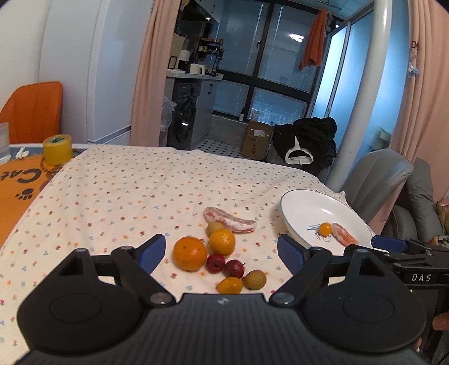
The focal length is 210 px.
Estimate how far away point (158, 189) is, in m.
0.379
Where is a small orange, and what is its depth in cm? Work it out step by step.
Pixel: (189, 250)
Edge pixels: (173, 249), (206, 258)
Apparent size = √((206 - 173)² + (258 - 249)²) = 34 px
Actual size ≈ 4.1 cm
Depth = focal length · actual size / apparent size = 210 · 4.1 / 34 = 25.3 cm
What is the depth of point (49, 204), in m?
0.262
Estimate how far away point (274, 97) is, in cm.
257.7
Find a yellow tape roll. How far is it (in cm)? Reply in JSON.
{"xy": [56, 146], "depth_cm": 35.6}
